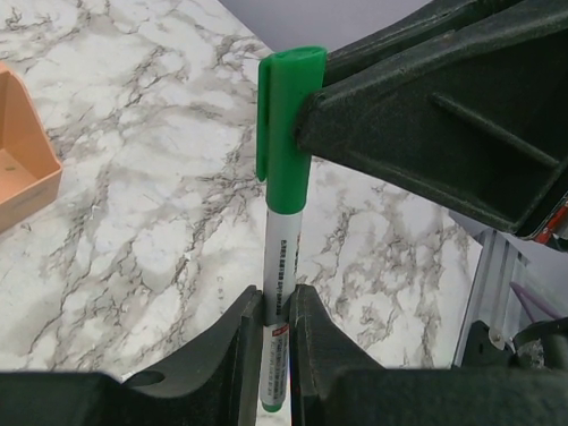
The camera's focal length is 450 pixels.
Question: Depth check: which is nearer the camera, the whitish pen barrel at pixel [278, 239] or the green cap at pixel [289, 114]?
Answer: green cap

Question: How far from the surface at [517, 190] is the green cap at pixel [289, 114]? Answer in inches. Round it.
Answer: 3

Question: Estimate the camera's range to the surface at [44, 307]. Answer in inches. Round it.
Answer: 13

